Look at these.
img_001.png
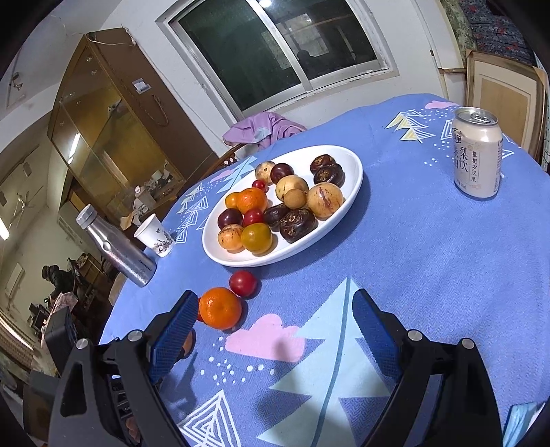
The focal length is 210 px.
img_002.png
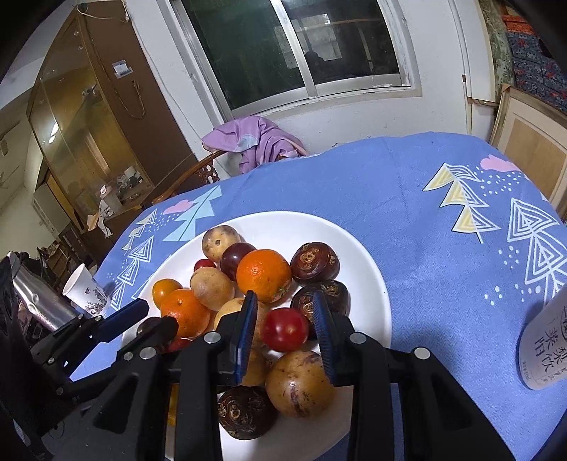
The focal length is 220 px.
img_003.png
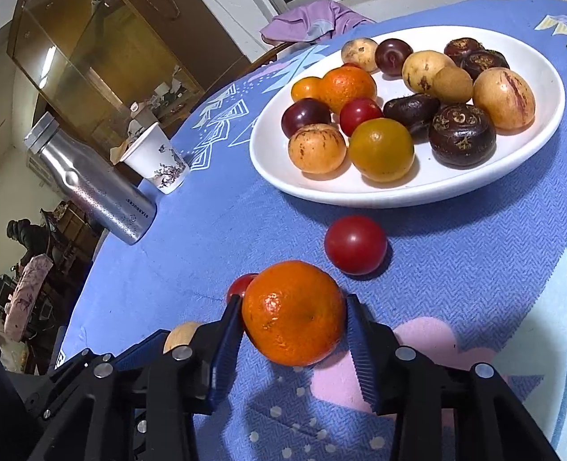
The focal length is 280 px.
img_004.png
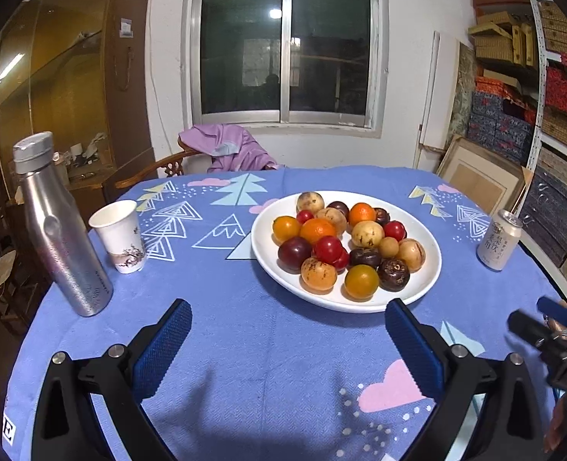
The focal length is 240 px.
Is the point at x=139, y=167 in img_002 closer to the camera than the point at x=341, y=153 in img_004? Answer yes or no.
Yes
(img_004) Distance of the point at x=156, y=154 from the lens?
1.26 metres
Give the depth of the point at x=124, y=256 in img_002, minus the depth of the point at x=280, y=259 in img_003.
0.21 metres
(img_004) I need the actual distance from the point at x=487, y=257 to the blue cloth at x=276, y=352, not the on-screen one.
0.36 metres
